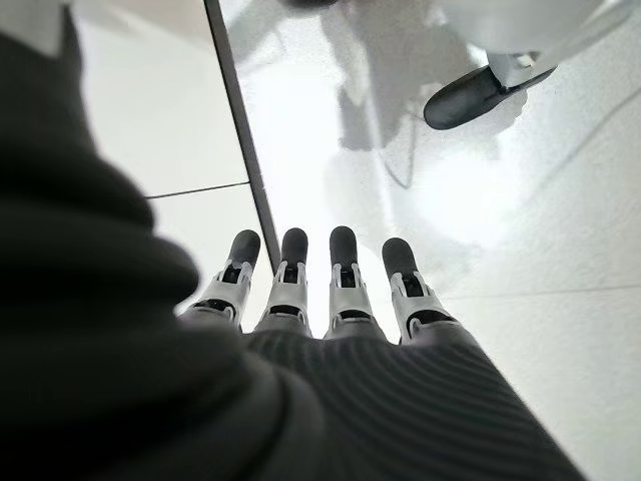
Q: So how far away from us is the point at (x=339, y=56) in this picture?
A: Close to 54.8 cm.
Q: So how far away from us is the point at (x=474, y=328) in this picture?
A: Close to 55.9 cm.
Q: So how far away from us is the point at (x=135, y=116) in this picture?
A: Close to 37.6 cm.
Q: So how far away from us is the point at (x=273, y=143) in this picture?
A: Close to 62.2 cm.
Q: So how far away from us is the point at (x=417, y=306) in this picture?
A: Close to 9.1 cm.
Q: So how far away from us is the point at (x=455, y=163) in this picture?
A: Close to 50.9 cm.
